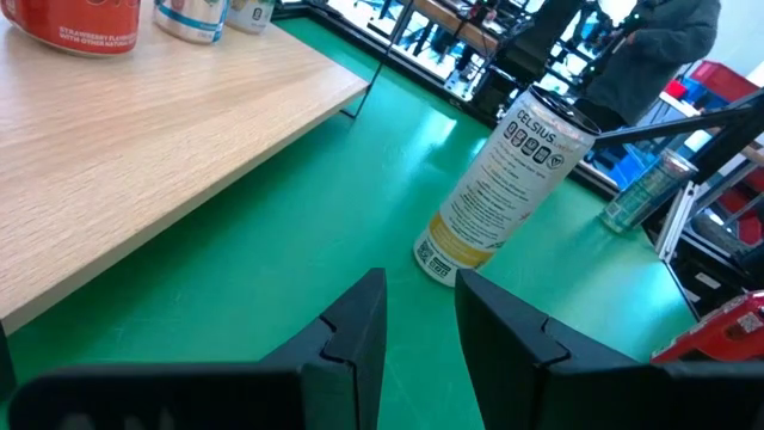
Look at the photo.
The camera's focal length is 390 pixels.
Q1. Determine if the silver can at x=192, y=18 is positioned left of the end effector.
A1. yes

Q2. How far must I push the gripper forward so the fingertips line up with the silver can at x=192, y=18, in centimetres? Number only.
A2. 24.6

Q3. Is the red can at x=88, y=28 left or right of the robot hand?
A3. left

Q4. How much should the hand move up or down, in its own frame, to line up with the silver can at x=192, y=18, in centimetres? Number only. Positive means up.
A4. 10.2

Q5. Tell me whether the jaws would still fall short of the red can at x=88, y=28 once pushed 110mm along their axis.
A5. yes

